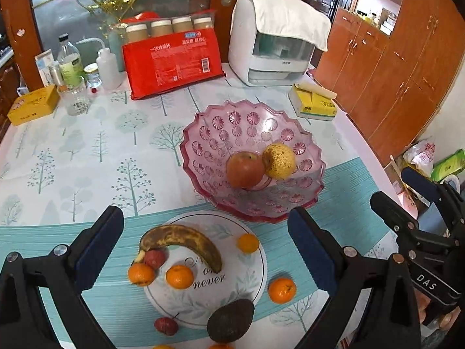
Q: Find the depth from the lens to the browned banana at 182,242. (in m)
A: About 0.284 m
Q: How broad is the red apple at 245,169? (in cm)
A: About 7.0 cm
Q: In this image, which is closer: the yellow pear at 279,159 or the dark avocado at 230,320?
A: The dark avocado
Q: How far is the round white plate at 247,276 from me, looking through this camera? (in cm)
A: About 27.5 cm
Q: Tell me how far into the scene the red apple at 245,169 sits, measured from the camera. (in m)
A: About 0.340 m
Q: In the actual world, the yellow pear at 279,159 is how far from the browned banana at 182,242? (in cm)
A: About 22.1 cm
